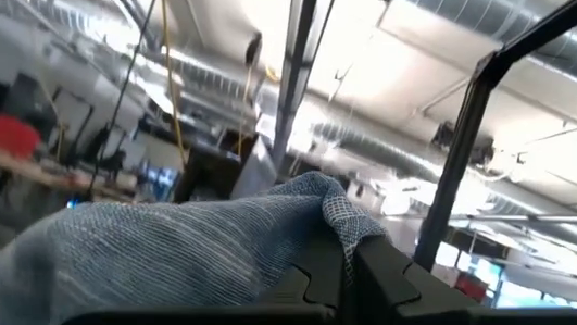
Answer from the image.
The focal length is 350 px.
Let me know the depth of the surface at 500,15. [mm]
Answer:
1750 mm
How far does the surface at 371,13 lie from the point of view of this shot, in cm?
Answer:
275.3 cm
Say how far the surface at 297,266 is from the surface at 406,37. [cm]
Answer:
312.1 cm
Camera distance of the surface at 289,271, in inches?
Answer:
2.7 in
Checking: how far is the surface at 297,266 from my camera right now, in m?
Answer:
0.071 m
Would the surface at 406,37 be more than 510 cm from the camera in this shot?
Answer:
nope
